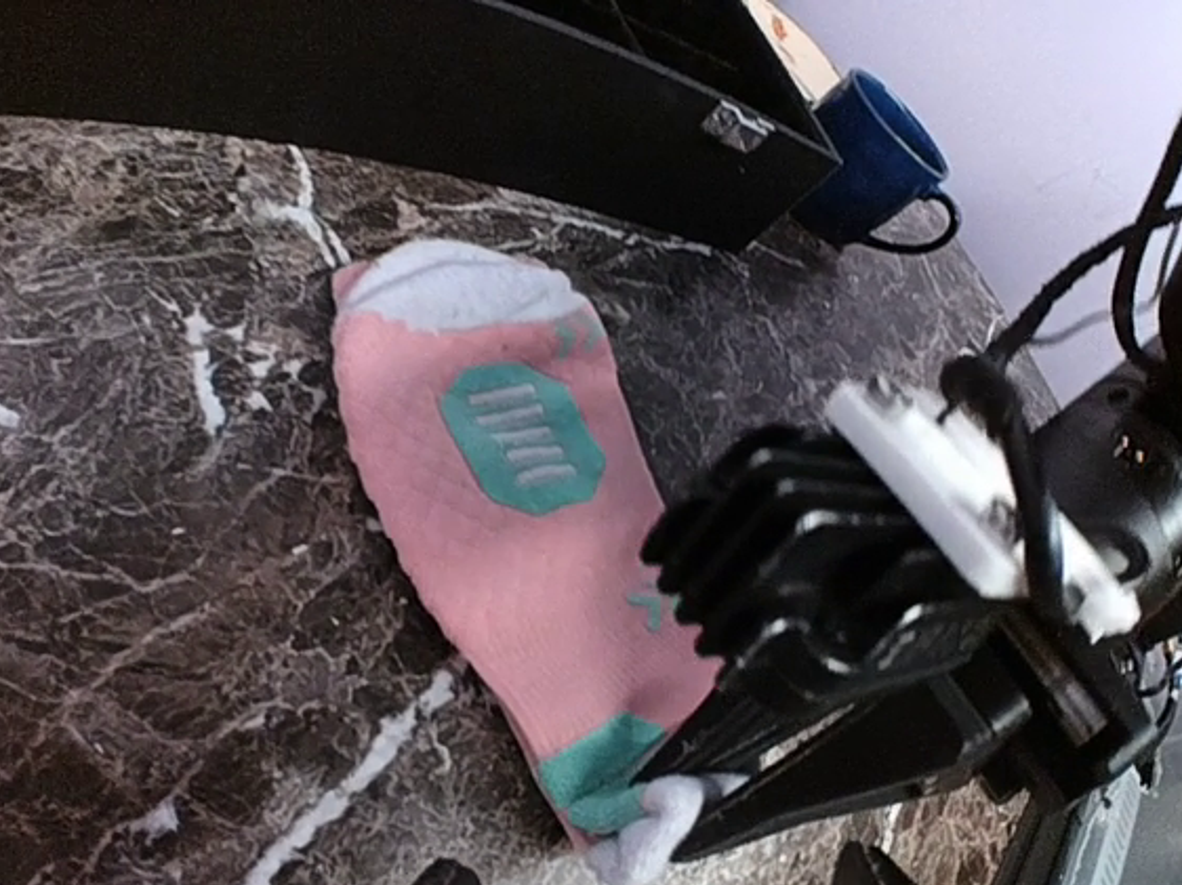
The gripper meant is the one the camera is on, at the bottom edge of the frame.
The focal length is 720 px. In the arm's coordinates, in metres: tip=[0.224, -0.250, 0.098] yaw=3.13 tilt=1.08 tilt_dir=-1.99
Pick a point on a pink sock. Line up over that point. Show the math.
Pink sock: pixel (495, 446)
Going straight down, the gripper lands at: (434, 879)
Offset right in the picture ≈ 0.002 m
Offset up in the picture ≈ 0.117 m
Picture right, in the arm's axes = (cos(yaw), sin(yaw)) = (cos(3.13), sin(3.13)) = (-1.000, 0.012)
Picture up, in the arm's axes = (-sin(yaw), cos(yaw)) = (-0.012, -1.000)
Move = offset right × picture right + offset up × picture up = 0.002 × (-1.000, 0.012) + 0.117 × (-0.012, -1.000) = (-0.003, -0.117) m
New position = tip + move = (0.224, -0.250) + (-0.003, -0.117) = (0.221, -0.367) m
Length of the move = √((-0.003)² + (-0.117)²) = 0.117 m
Lined up before the move (within 0.02 m)? 0.117 ≥ 0.02, so no
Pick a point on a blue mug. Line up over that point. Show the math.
Blue mug: pixel (897, 167)
Going straight down, the gripper lands at: (434, 879)
Offset right in the picture ≈ 0.188 m
Offset up in the picture ≈ 0.352 m
Picture right, in the arm's axes = (cos(yaw), sin(yaw)) = (cos(3.13), sin(3.13)) = (-1.000, 0.012)
Picture up, in the arm's axes = (-sin(yaw), cos(yaw)) = (-0.012, -1.000)
Move = offset right × picture right + offset up × picture up = 0.188 × (-1.000, 0.012) + 0.352 × (-0.012, -1.000) = (-0.192, -0.350) m
New position = tip + move = (0.224, -0.250) + (-0.192, -0.350) = (0.032, -0.600) m
Length of the move = √((-0.192)² + (-0.350)²) = 0.399 m
Lined up before the move (within 0.02 m)? 0.399 ≥ 0.02, so no
